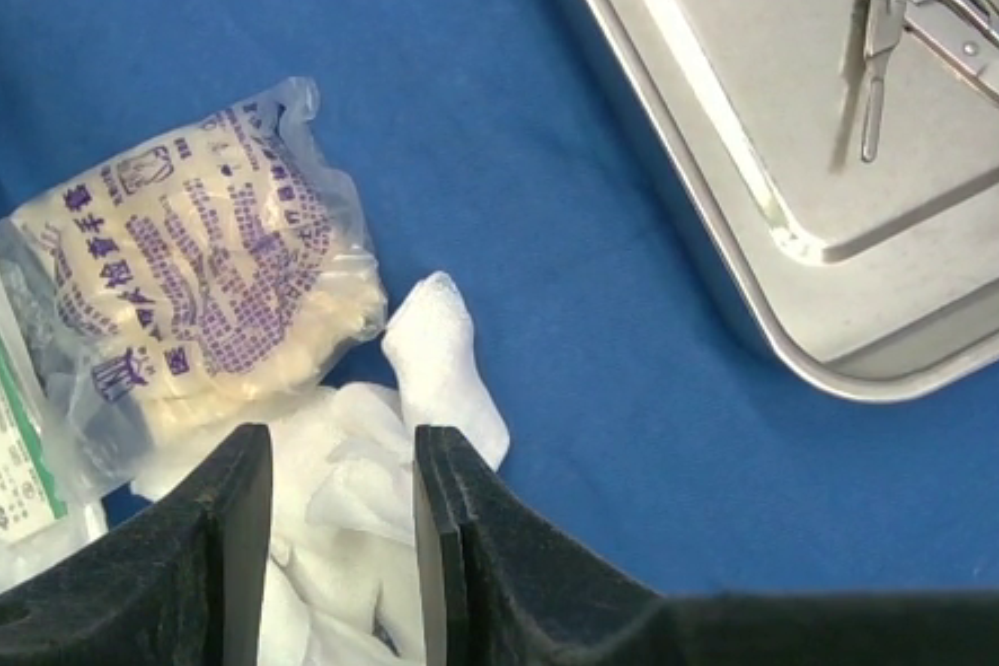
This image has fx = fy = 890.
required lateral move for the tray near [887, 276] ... right
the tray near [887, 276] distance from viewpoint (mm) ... 253
